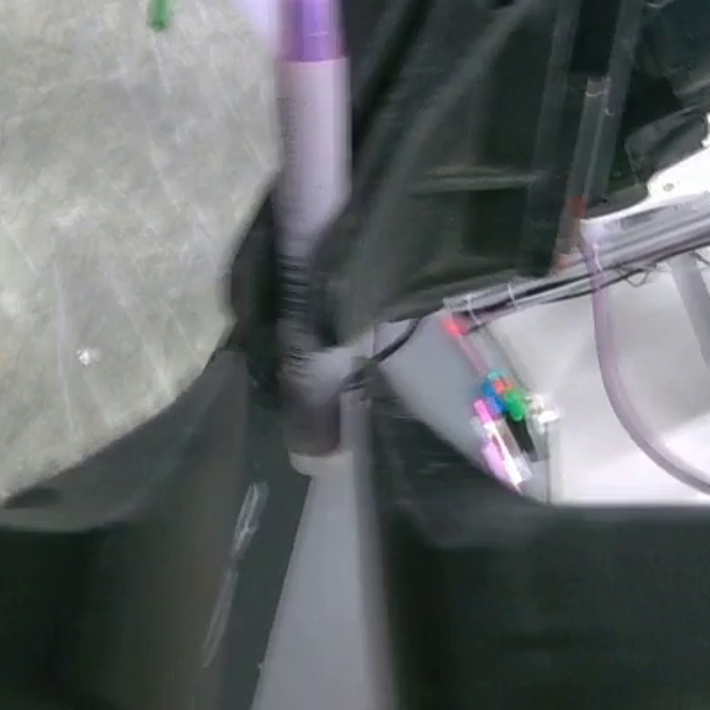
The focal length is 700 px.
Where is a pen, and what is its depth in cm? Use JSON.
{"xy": [314, 189], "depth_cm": 11.9}
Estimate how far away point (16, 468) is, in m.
0.33
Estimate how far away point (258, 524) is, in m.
0.44
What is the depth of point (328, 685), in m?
0.44
